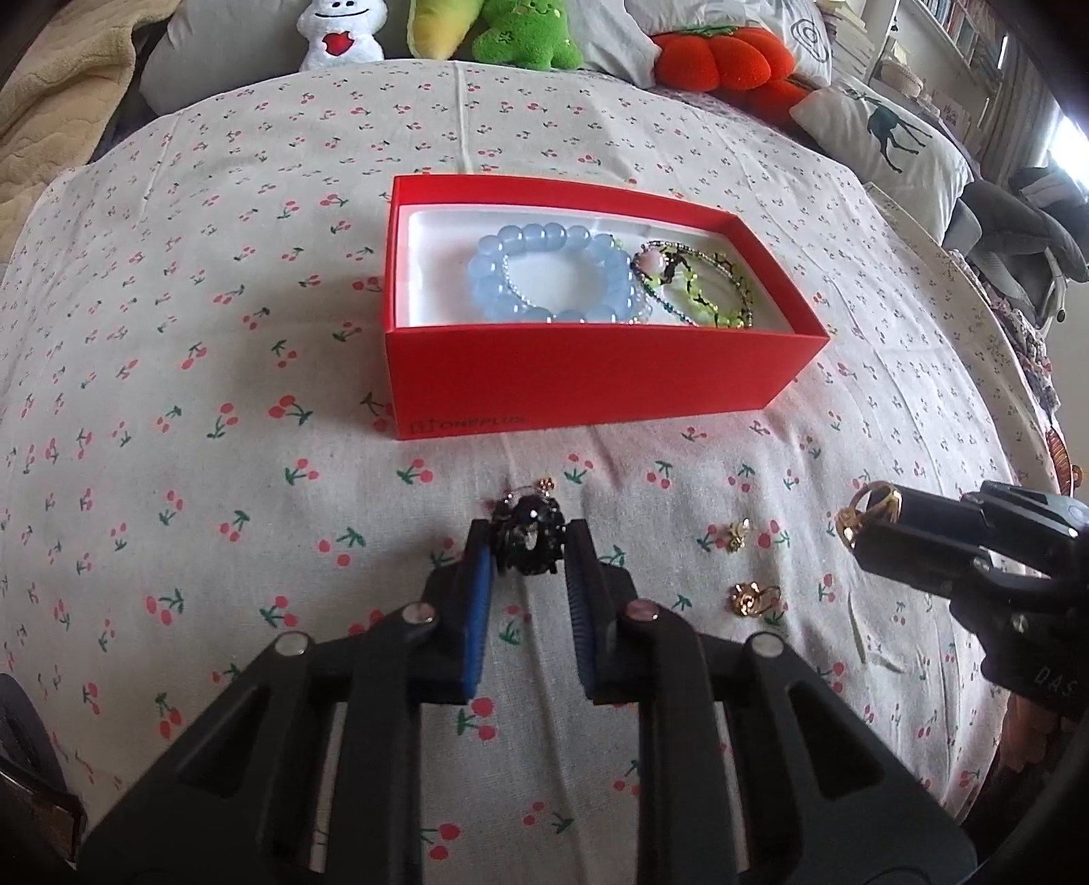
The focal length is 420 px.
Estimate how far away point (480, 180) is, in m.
0.150
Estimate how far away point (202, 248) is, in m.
0.179
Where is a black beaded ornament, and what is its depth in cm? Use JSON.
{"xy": [531, 545], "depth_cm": 11.6}
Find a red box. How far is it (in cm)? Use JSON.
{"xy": [593, 382], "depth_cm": 13.8}
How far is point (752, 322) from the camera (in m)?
0.166
